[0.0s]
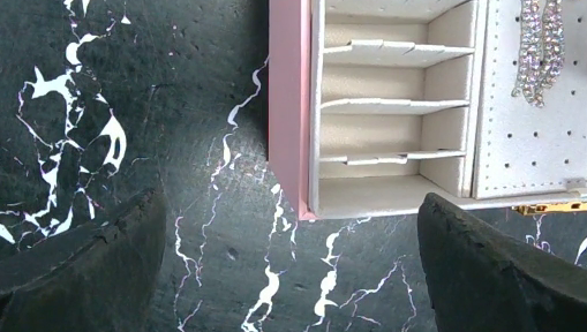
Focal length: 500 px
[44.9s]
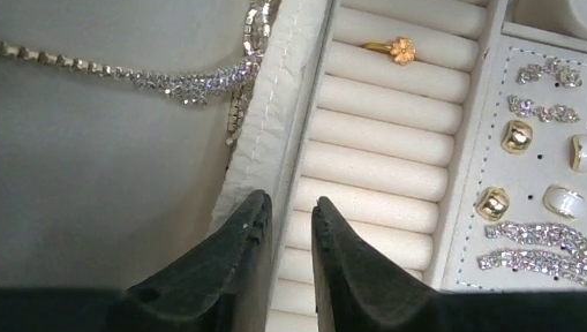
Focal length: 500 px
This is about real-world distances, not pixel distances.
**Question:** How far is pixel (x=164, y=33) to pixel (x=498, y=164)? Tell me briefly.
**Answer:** Close to 142 millimeters.

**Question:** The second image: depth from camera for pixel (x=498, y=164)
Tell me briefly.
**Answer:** 191 millimeters from the camera.

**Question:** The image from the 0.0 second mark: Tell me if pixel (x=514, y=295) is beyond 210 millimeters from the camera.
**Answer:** No

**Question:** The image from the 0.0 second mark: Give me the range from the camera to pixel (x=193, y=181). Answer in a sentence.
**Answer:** It's 257 millimeters away.

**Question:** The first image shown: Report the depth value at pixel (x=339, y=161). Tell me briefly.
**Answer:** Close to 187 millimeters.

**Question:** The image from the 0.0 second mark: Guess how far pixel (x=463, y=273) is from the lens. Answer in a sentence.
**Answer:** It's about 109 millimeters away.

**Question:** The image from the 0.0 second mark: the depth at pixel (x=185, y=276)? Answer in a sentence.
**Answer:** Its depth is about 271 millimeters.

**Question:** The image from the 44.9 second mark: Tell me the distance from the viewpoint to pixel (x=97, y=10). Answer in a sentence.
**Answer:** It's roughly 202 millimeters from the lens.

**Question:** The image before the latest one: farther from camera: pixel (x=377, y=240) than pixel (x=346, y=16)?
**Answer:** Yes

